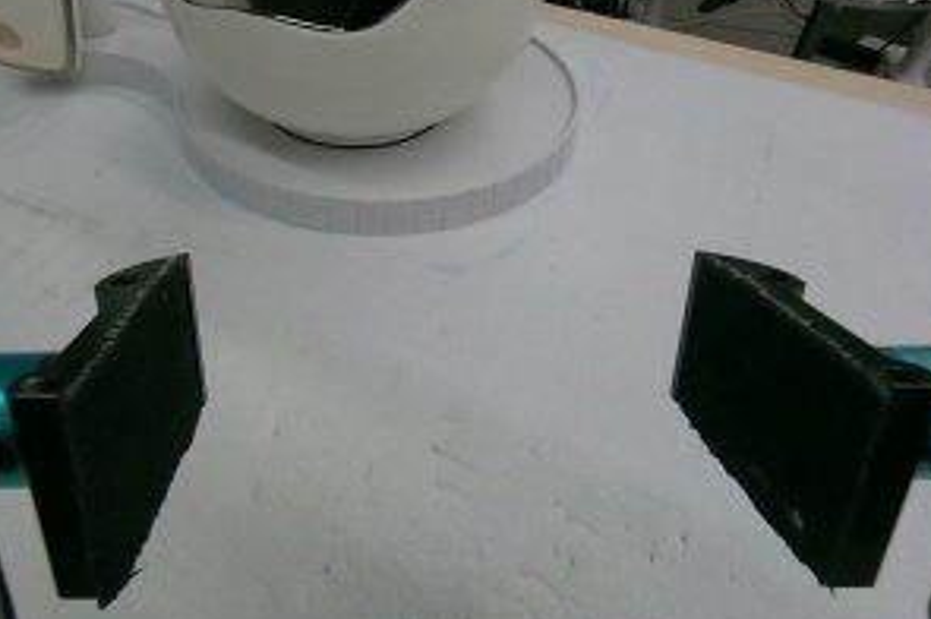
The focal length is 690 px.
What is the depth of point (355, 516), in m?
0.169
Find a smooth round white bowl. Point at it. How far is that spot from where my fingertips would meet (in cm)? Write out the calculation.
Where the fingertips would meet: at (438, 374), depth: about 11.2 cm
Smooth round white bowl: at (348, 86), depth: about 21.0 cm
Ahead = object depth - fingertip depth = 21.0 - 11.2 = 9.8 cm
Right of the fingertips: about -2.0 cm
Down from the fingertips: about -8.2 cm
Total distance = sqrt(ahead^2 + right^2 + down^2) = sqrt(9.8^2 + (-2.0)^2 + (-8.2)^2) = 12.9 cm
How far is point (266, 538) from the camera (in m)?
0.165
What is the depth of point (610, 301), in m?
0.221
